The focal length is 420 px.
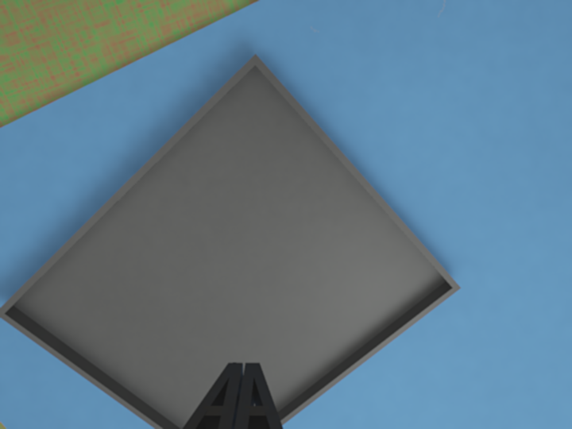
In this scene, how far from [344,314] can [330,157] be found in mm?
88

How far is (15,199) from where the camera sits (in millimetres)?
203

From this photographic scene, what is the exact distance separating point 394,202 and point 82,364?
18.6cm

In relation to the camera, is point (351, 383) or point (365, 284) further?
point (351, 383)

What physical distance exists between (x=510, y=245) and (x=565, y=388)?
0.362 ft

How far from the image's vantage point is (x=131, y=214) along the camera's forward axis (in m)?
0.206

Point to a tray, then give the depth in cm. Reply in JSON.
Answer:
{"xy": [232, 264], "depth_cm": 21.7}

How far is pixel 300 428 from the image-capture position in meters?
0.259

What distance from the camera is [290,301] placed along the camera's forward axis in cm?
22.6

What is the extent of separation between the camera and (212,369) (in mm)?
237

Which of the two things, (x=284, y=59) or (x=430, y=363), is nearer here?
(x=284, y=59)

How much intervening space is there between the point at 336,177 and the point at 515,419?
0.200 m

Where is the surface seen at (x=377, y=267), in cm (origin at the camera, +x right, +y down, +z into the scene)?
(4.9, 2.8, 22.3)

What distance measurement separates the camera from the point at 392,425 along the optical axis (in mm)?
262

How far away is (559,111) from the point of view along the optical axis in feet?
0.672

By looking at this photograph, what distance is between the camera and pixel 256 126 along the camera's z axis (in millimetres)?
196

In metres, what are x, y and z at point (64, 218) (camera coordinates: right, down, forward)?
(-0.109, 0.002, 0.207)

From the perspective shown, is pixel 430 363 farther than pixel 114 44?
Yes
